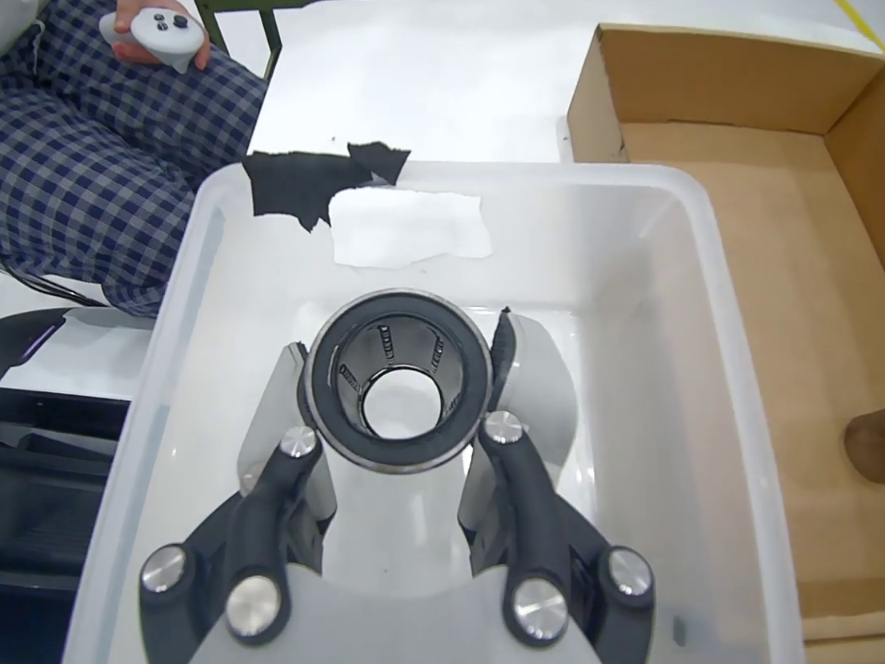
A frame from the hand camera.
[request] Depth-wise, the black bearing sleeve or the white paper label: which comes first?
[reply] It's the white paper label.
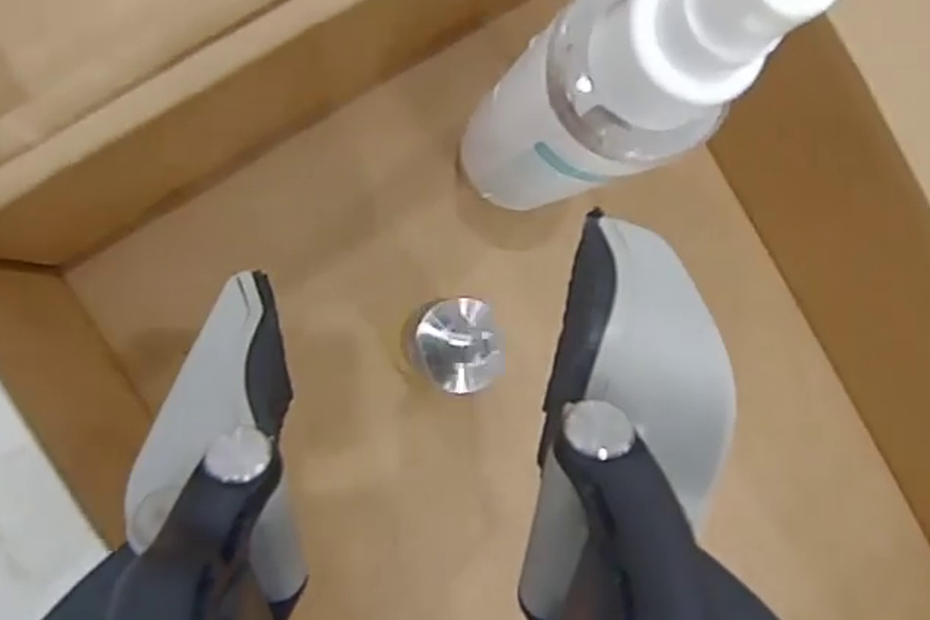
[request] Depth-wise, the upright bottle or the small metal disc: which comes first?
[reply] It's the upright bottle.
